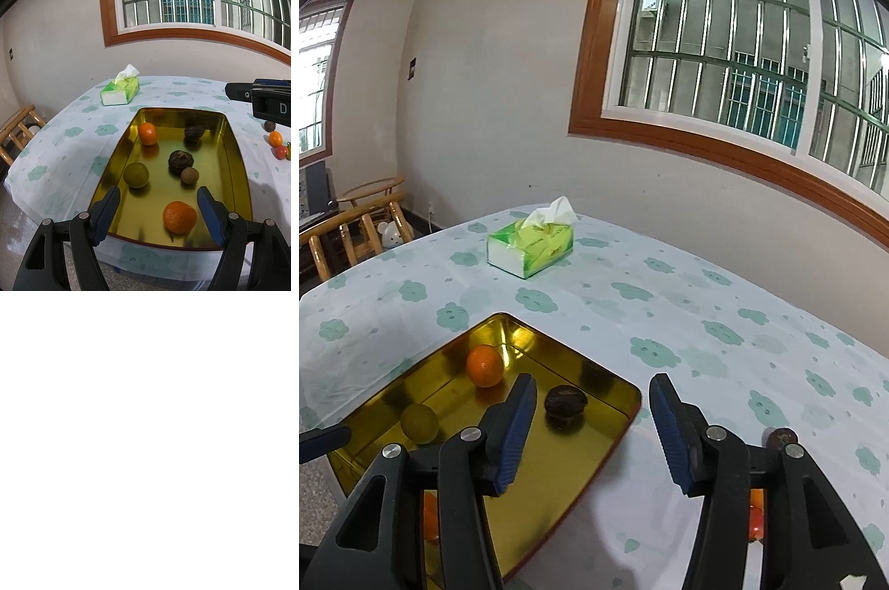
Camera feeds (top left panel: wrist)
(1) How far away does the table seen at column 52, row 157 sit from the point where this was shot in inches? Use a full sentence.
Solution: The range from the camera to the table seen at column 52, row 157 is 11.0 in.
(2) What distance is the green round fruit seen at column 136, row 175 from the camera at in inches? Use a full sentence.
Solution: The scene depth at the green round fruit seen at column 136, row 175 is 7.1 in.
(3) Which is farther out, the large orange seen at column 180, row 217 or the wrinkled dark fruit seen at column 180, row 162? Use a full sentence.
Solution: For the large orange seen at column 180, row 217 versus the wrinkled dark fruit seen at column 180, row 162, the deeper object is the wrinkled dark fruit.
